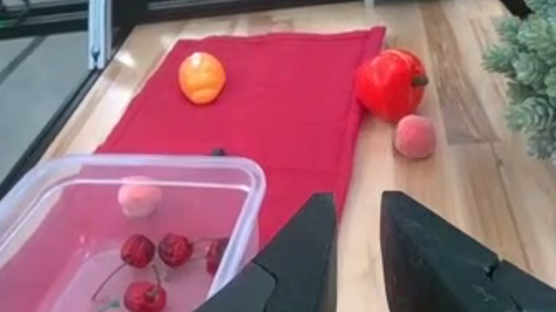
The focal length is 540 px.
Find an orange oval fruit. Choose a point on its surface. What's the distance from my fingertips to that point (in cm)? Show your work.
Where the fingertips would meet: pixel (358, 210), depth ≈ 10.9 cm
Orange oval fruit: pixel (203, 77), depth ≈ 51.6 cm
Ahead = object depth − fingertip depth = 51.6 − 10.9 = 40.7 cm
Right of the fingertips ≈ -10.9 cm
Down from the fingertips ≈ -5.8 cm
Straight-line distance = √(ahead² + right² + down²) = √(40.7² + (-10.9)² + (-5.8)²) = 42.5 cm
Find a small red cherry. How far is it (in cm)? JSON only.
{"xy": [175, 248], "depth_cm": 35.6}
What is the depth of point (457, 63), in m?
0.52
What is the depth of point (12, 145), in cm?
204.2
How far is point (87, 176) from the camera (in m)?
0.37
